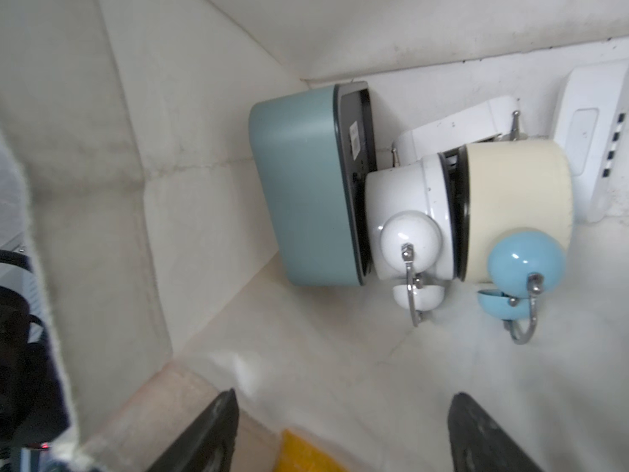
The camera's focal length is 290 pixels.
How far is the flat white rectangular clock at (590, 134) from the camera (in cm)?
17.1
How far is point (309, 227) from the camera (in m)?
0.144
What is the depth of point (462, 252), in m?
0.167
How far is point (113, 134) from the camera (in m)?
0.083
